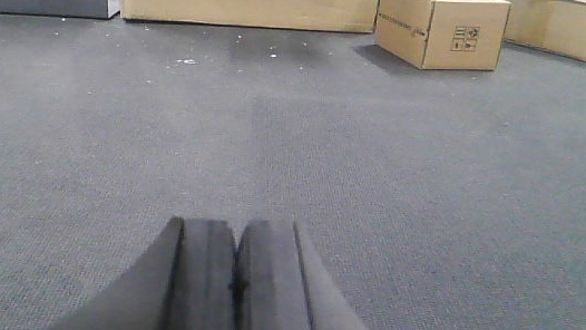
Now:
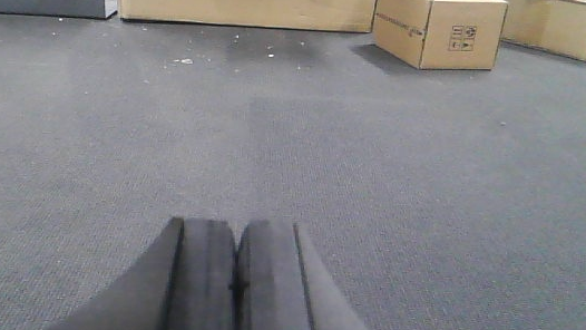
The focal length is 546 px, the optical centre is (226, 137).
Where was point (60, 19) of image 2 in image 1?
[63, 19]
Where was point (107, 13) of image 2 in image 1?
[110, 14]
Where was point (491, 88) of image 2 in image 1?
[494, 89]
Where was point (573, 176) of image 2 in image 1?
[576, 177]
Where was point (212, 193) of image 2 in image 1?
[215, 193]
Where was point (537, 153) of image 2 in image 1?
[540, 154]
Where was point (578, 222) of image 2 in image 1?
[581, 223]
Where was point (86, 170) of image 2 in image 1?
[89, 169]
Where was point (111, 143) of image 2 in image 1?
[115, 143]
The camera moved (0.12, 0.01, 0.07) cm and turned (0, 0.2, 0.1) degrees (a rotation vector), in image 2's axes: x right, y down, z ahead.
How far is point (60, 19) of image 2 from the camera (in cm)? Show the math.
Match in image 1: (63, 19)
Lens distortion: small
Corrected for the turn = (63, 19) rotated by (0, -0.2, -0.1) degrees = (61, 19)
Disparity in x = 61 − 60 = 1 px, too small to triangulate
Estimated depth ≈ 93.6 cm
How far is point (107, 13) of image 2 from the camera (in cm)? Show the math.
Match in image 1: (110, 14)
Lens distortion: small
Corrected for the turn = (110, 14) rotated by (0, -0.2, -0.1) degrees = (108, 14)
Disparity in x = 108 − 107 = 1 px, too small to triangulate
Estimated depth ≈ 95.6 cm
